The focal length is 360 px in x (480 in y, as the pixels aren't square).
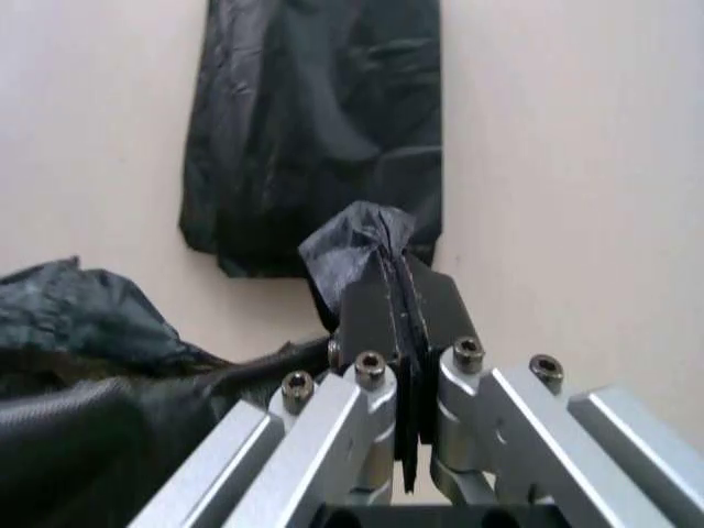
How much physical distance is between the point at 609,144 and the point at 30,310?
514 mm

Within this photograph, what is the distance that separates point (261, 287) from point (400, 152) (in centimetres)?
22.8

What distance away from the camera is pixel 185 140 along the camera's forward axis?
0.510 m

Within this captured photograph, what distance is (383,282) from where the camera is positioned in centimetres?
12.2

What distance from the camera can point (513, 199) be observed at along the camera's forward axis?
41.2cm

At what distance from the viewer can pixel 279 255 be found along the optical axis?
1.396 ft

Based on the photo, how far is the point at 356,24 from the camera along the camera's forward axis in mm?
420

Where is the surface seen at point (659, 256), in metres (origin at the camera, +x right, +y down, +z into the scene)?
(0.335, -0.008, 0.380)

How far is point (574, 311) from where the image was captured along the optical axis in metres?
0.395

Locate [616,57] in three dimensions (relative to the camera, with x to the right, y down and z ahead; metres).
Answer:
(0.300, -0.174, 0.396)

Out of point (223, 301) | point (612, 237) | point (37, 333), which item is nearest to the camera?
point (37, 333)

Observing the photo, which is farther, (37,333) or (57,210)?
(57,210)

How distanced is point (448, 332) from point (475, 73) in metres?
0.399

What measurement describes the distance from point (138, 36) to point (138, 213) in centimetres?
19.6

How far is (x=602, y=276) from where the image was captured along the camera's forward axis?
15.37 inches

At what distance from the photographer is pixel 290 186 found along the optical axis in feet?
1.374

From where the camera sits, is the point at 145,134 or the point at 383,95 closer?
the point at 383,95
